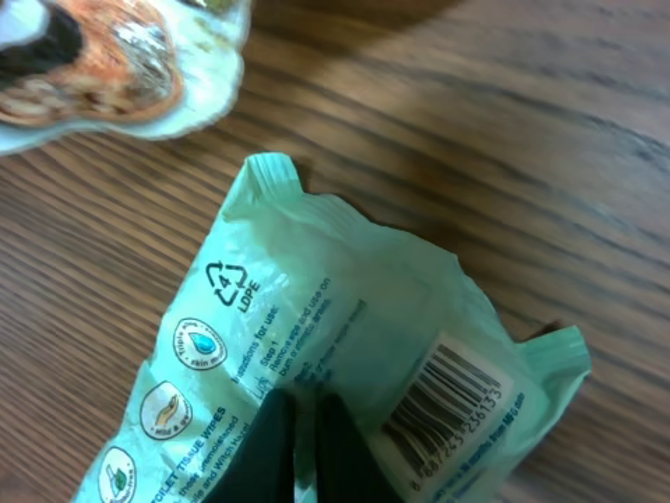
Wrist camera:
From the camera's viewpoint, the closer of point (246, 168) and point (85, 197) is point (246, 168).
Seen from the camera, point (169, 169) lies at a depth of 119 mm.
When point (14, 266) and point (387, 42) are compared by distance to the camera, the closer is point (387, 42).
The distance between the lens and point (53, 106) is 73 mm.
The camera is separated from point (55, 203) by 132 mm.
Point (246, 168) lies at a distance from point (85, 197) of about 61 mm.
In the real scene, point (387, 42) and point (14, 266) are separated by 130 mm, point to point.
